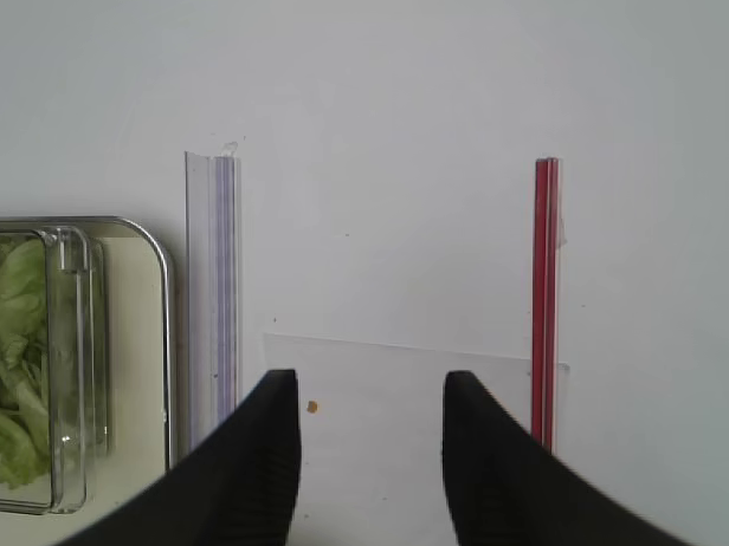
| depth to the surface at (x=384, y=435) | 305mm. |
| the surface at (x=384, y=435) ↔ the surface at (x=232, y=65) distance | 209mm. |
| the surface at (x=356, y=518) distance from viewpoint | 310mm. |
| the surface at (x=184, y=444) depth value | 320mm. |
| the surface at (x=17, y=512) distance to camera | 283mm. |
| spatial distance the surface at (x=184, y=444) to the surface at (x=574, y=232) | 234mm. |
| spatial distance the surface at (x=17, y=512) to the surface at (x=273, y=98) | 237mm. |
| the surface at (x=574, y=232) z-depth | 282mm. |
